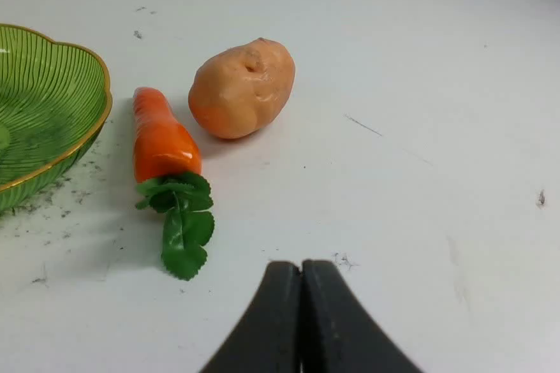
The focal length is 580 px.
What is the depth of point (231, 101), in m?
0.382
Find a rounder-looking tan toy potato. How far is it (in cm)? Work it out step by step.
Pixel: (243, 88)
Opposite edges: (192, 115), (294, 64)
Apparent span = sqrt((294 - 192)^2 + (115 - 64)^2) = 114 px
Actual span: about 8.1 cm
Distance = focal length * actual span / apparent span = 580 * 8.1 / 114 = 41.2 cm
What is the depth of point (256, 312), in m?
0.093
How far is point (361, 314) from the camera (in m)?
0.092
